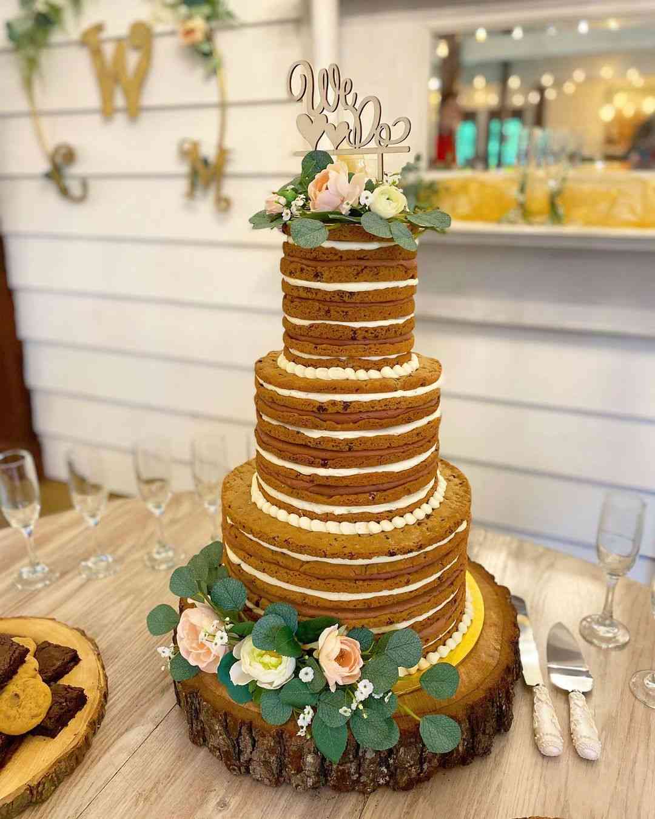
physical length of the wooden cake topper seen at (349, 104) (centimetres) = 15.4
width across the three-tier cookie cake seen at (345, 509) (centimetres) = 25.8
the wood slice cake stand seen at (359, 762) breadth (centimetres) = 32.8
approx. length of the three-tier cookie cake seen at (345, 509) (centimetres) = 77.5
the champagne flute seen at (614, 564) compared to the three-tier cookie cake seen at (345, 509), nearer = three-tier cookie cake
